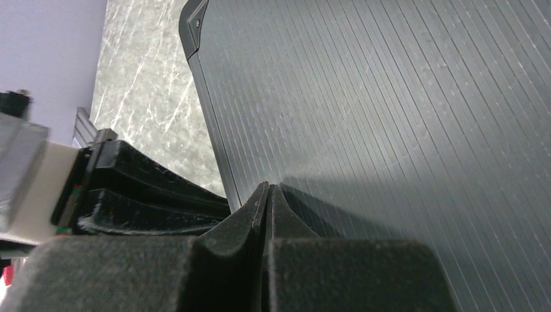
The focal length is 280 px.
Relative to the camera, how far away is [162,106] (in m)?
0.419

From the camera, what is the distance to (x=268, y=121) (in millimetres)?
153

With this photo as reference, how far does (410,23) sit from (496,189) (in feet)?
0.221

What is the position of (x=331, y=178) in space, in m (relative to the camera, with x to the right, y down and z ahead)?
(0.023, 0.011, 0.129)

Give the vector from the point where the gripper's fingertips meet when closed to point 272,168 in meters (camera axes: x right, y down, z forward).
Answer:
(0.001, -0.012, 0.002)

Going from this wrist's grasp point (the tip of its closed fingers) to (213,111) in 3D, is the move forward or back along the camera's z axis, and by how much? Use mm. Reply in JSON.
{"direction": "forward", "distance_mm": 35}

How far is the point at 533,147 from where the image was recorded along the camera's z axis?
8.6 centimetres

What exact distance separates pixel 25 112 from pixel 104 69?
0.515m

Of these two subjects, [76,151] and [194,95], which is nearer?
[76,151]

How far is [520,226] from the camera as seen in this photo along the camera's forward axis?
0.287ft

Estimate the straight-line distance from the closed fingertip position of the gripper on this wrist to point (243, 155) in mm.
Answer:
30

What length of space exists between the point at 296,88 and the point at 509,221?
10.0cm

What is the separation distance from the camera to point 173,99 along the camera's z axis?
0.398m

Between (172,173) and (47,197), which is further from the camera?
(172,173)

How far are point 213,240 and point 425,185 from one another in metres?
0.078

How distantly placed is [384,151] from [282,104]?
5.8cm

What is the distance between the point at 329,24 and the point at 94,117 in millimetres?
632

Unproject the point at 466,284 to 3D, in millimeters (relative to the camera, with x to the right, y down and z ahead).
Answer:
(65, 45, 98)

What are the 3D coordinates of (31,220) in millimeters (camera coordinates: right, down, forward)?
(-128, 33, 143)

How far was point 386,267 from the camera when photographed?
0.031 metres

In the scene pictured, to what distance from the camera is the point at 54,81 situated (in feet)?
1.943

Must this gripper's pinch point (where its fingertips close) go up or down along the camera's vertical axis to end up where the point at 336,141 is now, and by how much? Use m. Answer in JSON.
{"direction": "up", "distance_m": 0.025}

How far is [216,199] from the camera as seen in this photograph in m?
0.212

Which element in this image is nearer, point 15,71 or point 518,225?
point 518,225

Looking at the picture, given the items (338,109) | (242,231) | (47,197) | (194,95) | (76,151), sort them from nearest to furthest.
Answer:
(242,231) → (338,109) → (47,197) → (76,151) → (194,95)

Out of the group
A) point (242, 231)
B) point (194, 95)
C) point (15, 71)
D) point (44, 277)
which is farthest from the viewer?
point (15, 71)

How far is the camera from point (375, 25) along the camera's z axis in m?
0.116
